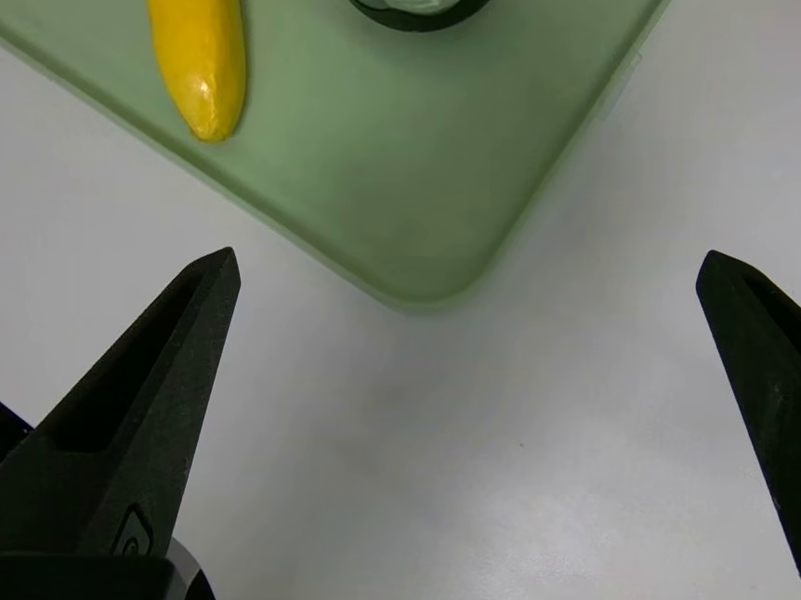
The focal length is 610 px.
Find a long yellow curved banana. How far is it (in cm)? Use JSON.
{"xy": [188, 48], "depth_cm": 23.4}
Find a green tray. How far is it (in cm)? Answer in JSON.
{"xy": [390, 155], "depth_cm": 25.6}
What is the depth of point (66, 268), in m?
0.28
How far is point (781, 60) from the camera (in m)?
0.24
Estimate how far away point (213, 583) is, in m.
0.27
